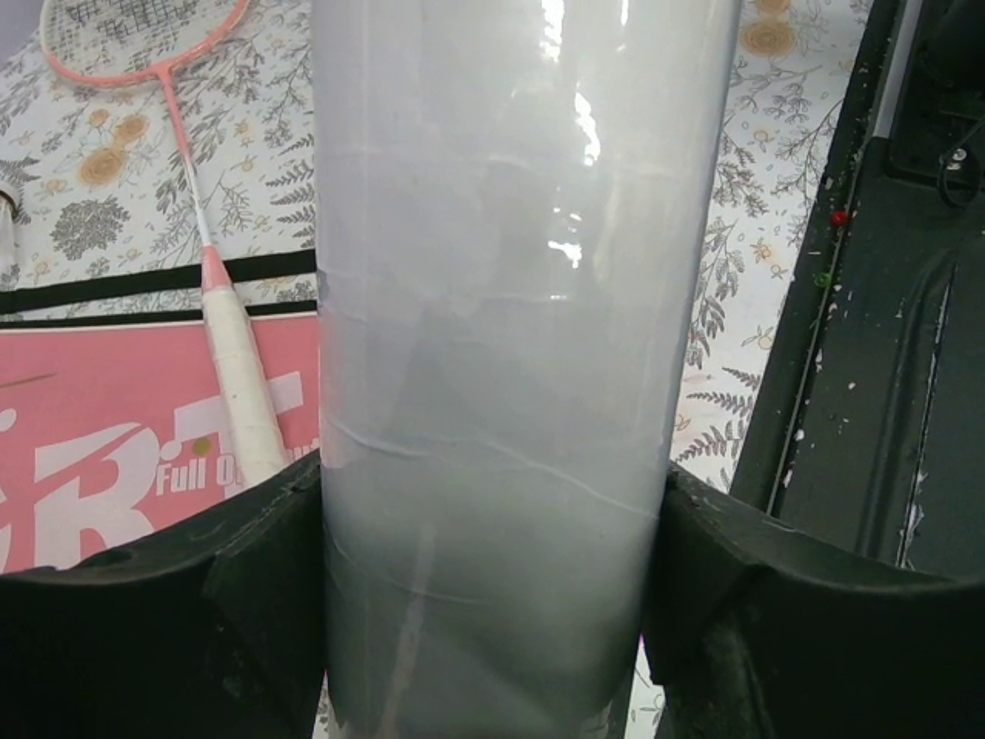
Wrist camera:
Which direction, left or right, is a sideways-moving arm going if it passes over the racket shaft before the tube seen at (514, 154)?
=> Right.
In the camera view, does sliding the tube away from the racket shaft mean moving it right or left?
=> Right.
If this photo were flipped upside down, would the tube appear below the racket shaft?
=> Yes.
In a nearest-first ordering of the racket shaft and the tube by distance from the camera, would placing the tube second be wrong or correct?
=> Wrong.
Using a depth slice that isolates whichever of the tube and the racket shaft is nearer, would the slice contain the racket shaft?
=> No.
